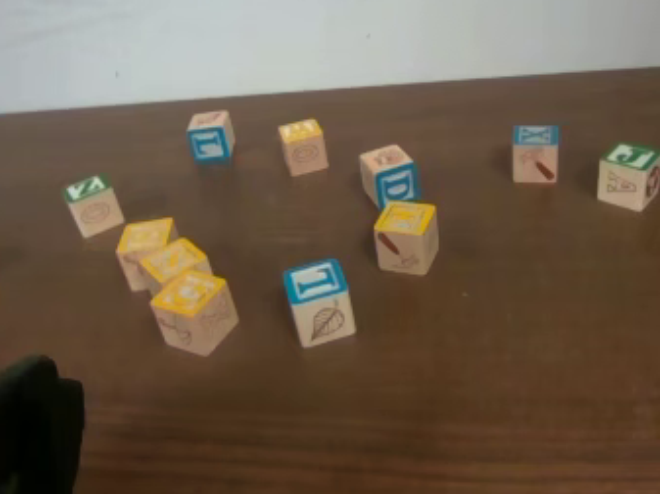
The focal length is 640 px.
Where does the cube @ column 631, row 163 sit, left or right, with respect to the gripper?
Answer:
Right.
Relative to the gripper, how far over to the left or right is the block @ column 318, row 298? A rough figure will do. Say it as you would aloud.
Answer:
Three centimetres to the left.
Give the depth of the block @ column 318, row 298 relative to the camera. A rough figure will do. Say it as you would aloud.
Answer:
Thirty-three centimetres.
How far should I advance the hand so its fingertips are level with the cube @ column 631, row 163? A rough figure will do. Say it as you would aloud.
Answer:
Thirty centimetres.
